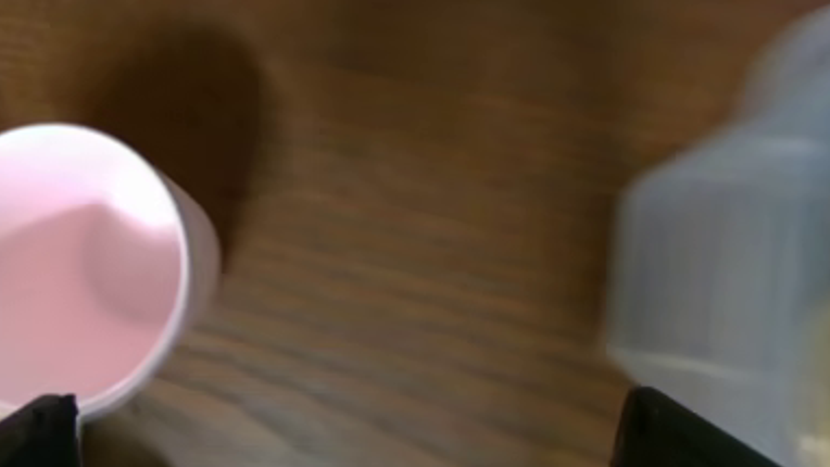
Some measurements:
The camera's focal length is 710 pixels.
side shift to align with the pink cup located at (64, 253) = 10 cm to the left.
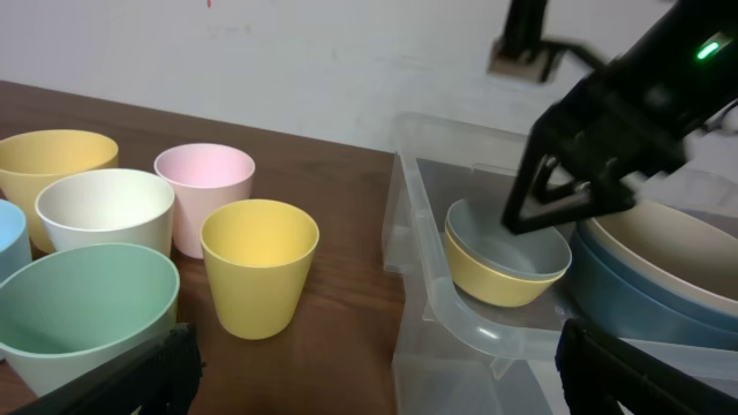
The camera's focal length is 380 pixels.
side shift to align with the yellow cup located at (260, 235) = 9 cm to the left.
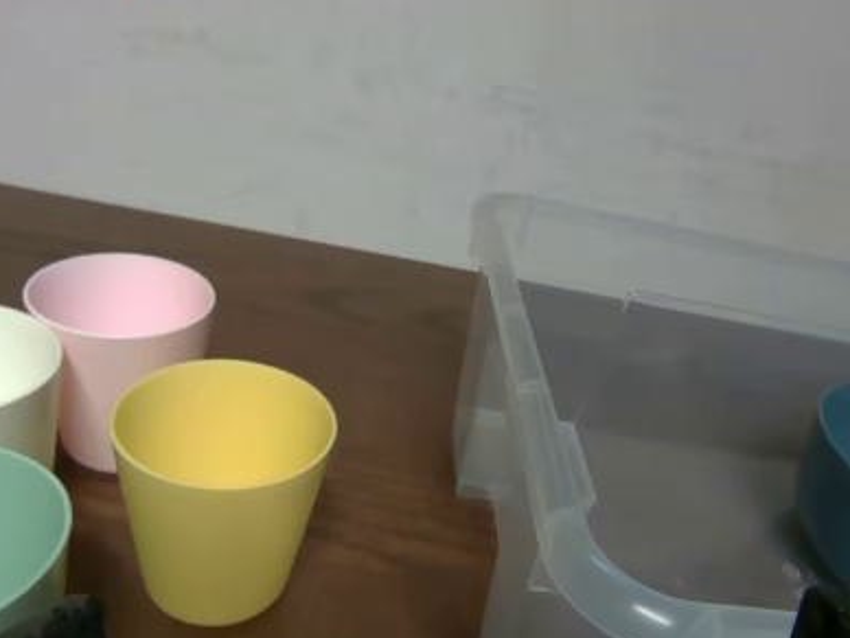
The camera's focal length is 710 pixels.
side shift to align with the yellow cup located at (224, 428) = 9 cm to the left.
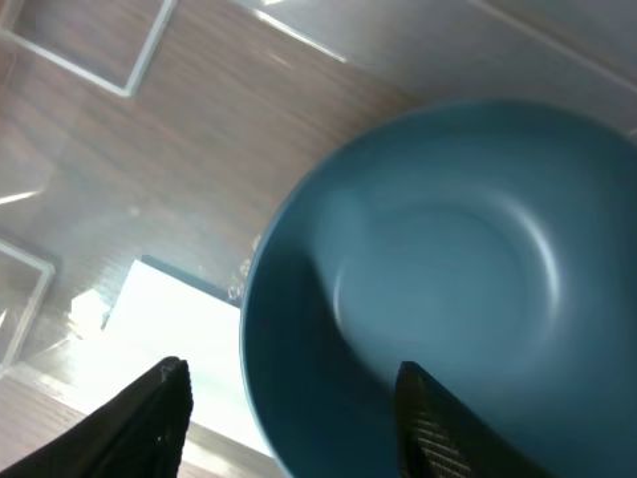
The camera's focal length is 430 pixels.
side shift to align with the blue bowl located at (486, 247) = 9 cm to the right.
